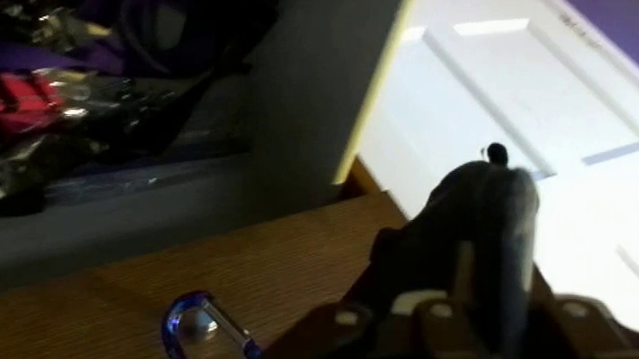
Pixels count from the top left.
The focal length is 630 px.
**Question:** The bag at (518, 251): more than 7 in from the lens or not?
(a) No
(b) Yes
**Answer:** a

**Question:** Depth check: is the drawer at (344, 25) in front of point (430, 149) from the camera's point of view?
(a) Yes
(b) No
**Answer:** a

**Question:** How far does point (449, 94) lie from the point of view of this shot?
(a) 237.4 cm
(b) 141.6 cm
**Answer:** b

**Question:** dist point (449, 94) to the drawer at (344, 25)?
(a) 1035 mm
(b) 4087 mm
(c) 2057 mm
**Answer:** a

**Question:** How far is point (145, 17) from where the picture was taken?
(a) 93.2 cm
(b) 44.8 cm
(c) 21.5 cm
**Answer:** b

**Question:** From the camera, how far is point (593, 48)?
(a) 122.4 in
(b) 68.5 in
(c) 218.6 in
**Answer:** b

